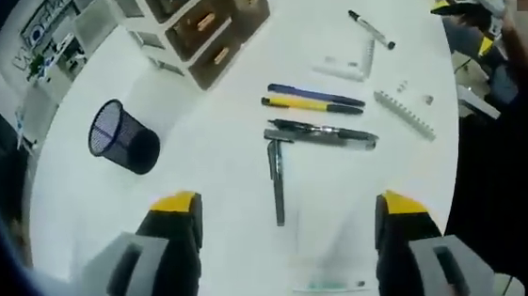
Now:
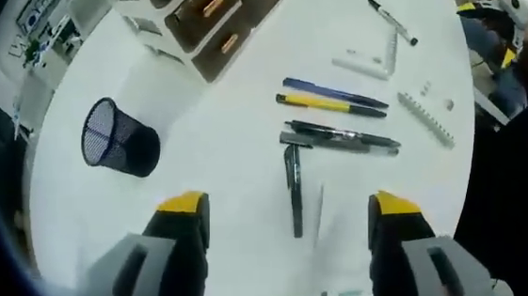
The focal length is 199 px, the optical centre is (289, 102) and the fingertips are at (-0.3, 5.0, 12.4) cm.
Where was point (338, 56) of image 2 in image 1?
[317, 63]
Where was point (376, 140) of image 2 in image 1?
[354, 134]
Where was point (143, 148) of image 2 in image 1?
[144, 149]
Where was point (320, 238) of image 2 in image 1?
[301, 226]
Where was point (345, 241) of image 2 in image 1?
[326, 229]
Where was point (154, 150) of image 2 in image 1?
[154, 151]
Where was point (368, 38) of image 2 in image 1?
[346, 45]
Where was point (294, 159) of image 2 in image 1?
[276, 152]
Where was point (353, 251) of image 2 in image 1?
[334, 239]
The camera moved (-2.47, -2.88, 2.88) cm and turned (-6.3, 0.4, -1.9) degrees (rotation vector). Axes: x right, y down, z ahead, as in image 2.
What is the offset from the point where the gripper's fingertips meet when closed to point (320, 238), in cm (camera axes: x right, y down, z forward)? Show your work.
Same point in image 1: (301, 226)
Lens distortion: too large to triangulate
Estimated depth ≈ 17.4 cm
Right of the camera ≈ 3.3 cm
Down from the camera ≈ 14.4 cm
Offset = (right, down, depth) - fingertips = (3.3, 14.4, 17.4) - (-0.3, 5.0, 12.4) = (3.6, 9.4, 5.0) cm
Would closing now pinch that exact spot? no
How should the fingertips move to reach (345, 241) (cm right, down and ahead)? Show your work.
Same point in image 1: (326, 229)
Lens distortion: too large to triangulate
Estimated depth ≈ 16.8 cm
Right of the camera ≈ 6.0 cm
Down from the camera ≈ 14.9 cm
Offset = (right, down, depth) - fingertips = (6.0, 14.9, 16.8) - (-0.3, 5.0, 12.4) = (6.3, 9.9, 4.4) cm
Would closing now pinch that exact spot? no
